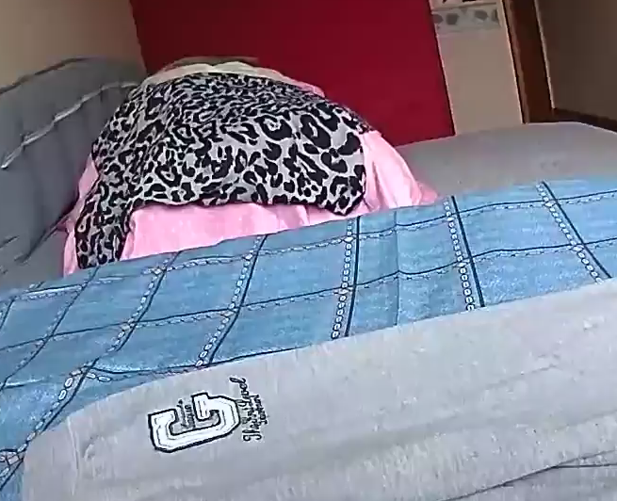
- farther from camera (the spot at (440, 191) vs the spot at (495, 229)): The spot at (440, 191).
- blue checked bedsheet (x, y): (315, 275)
